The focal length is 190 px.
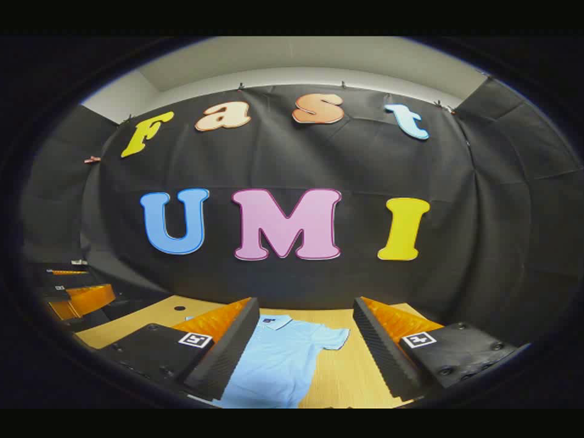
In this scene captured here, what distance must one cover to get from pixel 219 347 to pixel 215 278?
2.296 ft

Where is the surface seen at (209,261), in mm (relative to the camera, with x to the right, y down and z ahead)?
(-331, 182, 659)

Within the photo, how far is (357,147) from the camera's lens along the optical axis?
0.574m

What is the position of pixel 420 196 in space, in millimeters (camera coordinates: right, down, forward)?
(493, -111, 576)

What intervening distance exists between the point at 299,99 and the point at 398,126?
410 millimetres

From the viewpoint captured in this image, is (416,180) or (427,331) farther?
(416,180)

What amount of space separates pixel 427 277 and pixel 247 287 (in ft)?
2.590

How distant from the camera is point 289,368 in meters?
0.294

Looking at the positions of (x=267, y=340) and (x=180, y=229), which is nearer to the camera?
(x=267, y=340)

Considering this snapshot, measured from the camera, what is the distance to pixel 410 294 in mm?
643

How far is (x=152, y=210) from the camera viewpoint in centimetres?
60.9

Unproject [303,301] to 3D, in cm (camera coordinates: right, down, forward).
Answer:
(4.3, 37.6, 67.7)

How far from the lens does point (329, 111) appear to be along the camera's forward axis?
56.8 centimetres

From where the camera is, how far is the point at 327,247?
0.632 metres

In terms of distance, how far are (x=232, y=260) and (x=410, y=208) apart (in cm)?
71.0

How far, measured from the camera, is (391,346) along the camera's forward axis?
0.057 meters

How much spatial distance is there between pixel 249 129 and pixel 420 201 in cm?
70.9

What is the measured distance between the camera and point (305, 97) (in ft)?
1.855

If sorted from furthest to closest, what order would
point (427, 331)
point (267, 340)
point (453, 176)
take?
point (453, 176), point (267, 340), point (427, 331)

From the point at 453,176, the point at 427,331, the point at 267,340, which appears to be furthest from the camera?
the point at 453,176

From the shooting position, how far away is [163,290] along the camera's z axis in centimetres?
65.6

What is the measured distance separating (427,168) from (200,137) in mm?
923
